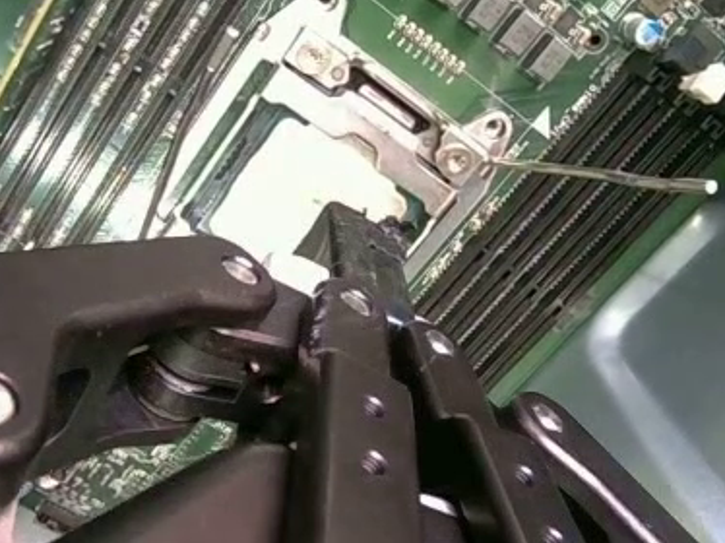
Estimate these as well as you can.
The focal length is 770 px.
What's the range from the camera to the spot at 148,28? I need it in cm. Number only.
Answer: 18.7
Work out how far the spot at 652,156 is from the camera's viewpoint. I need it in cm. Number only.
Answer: 21.5
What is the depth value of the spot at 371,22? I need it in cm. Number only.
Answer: 19.4
